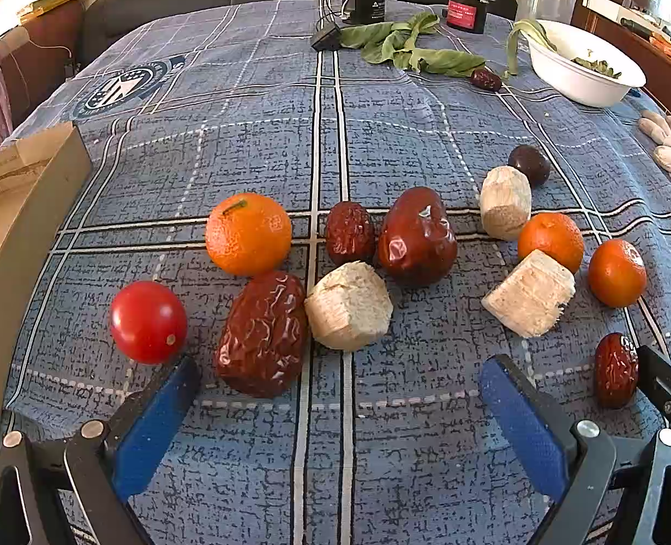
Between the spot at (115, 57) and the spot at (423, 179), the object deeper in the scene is the spot at (115, 57).
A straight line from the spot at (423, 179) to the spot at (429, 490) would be 144 mm long.
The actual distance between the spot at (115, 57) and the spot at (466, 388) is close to 564 mm.
